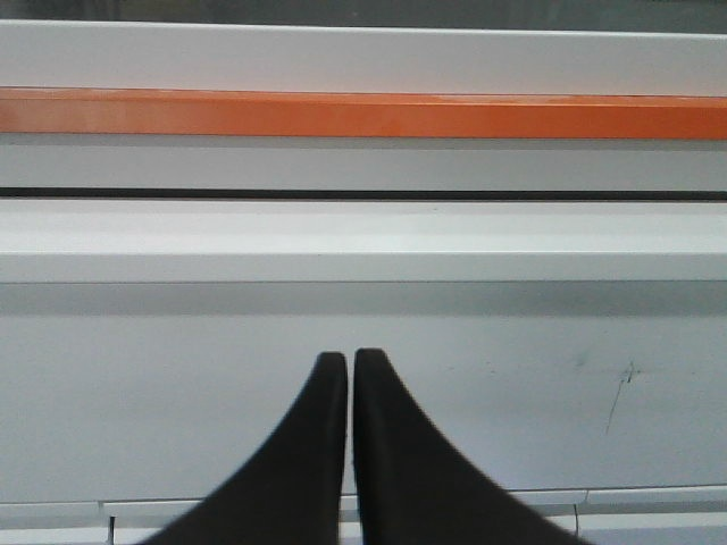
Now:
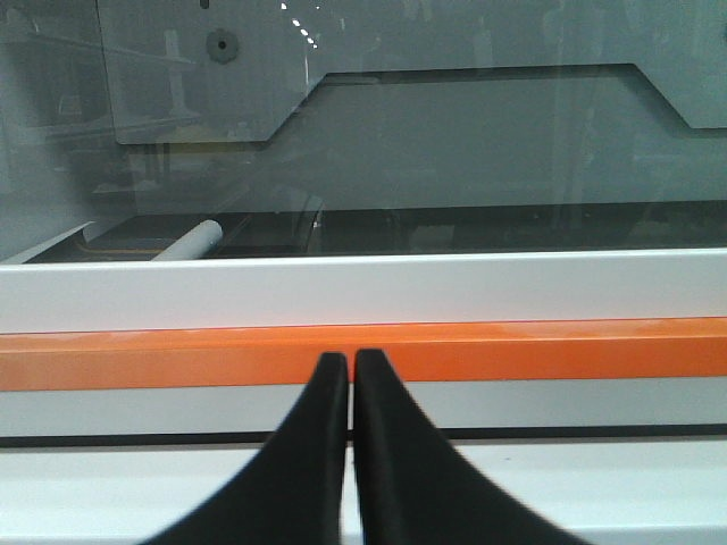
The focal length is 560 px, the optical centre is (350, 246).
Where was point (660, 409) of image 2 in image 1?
[562, 175]
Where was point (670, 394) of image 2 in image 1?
[572, 161]
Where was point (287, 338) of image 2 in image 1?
[253, 96]
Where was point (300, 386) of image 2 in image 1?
[264, 144]
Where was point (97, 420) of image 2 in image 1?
[82, 172]
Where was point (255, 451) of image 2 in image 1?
[224, 202]
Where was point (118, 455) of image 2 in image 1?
[105, 201]
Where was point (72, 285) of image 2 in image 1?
[52, 40]
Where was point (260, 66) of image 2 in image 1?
out of view
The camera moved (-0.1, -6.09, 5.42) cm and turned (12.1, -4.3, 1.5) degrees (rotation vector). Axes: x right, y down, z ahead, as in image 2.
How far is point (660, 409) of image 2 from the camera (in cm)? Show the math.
In image 1: (562, 175)
Lens distortion: small
Corrected for the turn = (562, 175) rotated by (-12.1, 4.3, -1.5) degrees = (610, 287)
Disparity in y = 287 - 409 = -122 px
Pixels from centre = 287 - 246 = 41 px
Depth = (focal length * move down - pixels from centre * move ahead) / disparity = (560 * (-6.09) - 41 * 5.42) / (-122) = (-3410.4 - 222.22) / (-122) = -3632.62 / (-122) = 29.8 cm
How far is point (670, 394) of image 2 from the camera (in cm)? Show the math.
In image 1: (572, 161)
Lens distortion: small
Corrected for the turn = (572, 161) rotated by (-12.1, 4.3, -1.5) degrees = (619, 273)
Disparity in y = 273 - 394 = -121 px
Pixels from centre = 273 - 246 = 27 px
Depth = (focal length * move down - pixels from centre * move ahead) / disparity = (560 * (-6.09) - 27 * 5.42) / (-121) = (-3410.4 - 146.34) / (-121) = -3556.74 / (-121) = 29.4 cm
